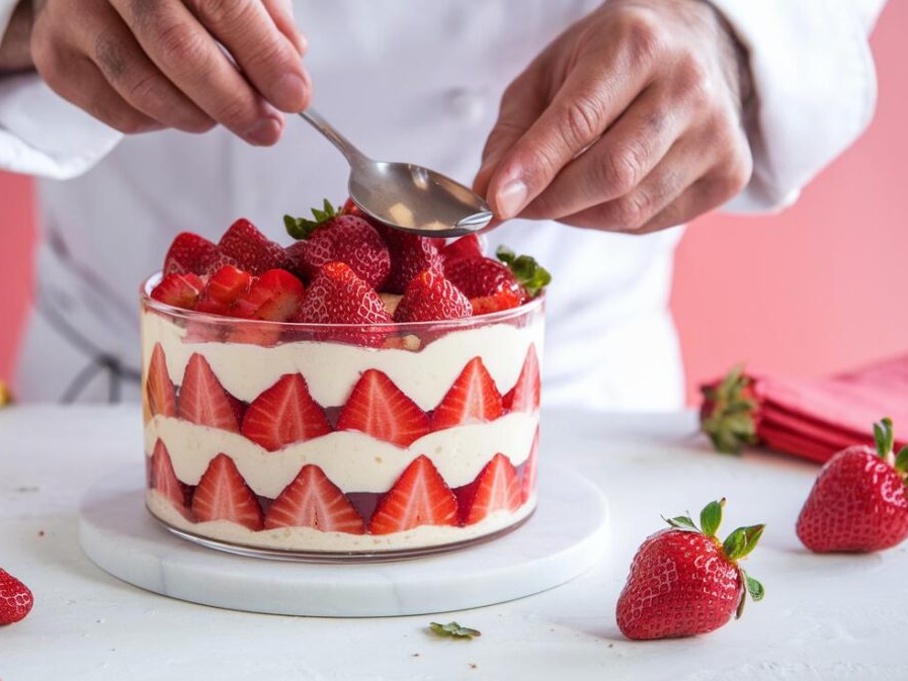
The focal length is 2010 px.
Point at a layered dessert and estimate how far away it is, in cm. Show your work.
Pixel: (342, 389)
Edge pixels: (146, 389), (539, 389)
Apparent size = 539 - 146 = 393 px
Physical size ≈ 15.1 cm
Distance from the camera = focal length × physical size / apparent size = 2010 × 15.1 / 393 = 77.2 cm
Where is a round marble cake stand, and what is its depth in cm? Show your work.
Pixel: (348, 587)
Edge pixels: (93, 561), (603, 550)
Apparent size = √((603 - 93)² + (561 - 550)²) = 510 px
Physical size ≈ 19.7 cm
Distance from the camera = focal length × physical size / apparent size = 2010 × 19.7 / 510 = 77.6 cm
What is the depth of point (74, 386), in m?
1.154
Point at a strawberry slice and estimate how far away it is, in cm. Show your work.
Pixel: (314, 505)
Edge pixels: (276, 498), (364, 521)
Apparent size = √((364 - 276)² + (521 - 498)²) = 91 px
Physical size ≈ 3.5 cm
Distance from the camera = focal length × physical size / apparent size = 2010 × 3.5 / 91 = 77.3 cm
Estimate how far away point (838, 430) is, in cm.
93.7
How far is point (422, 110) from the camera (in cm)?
104.4
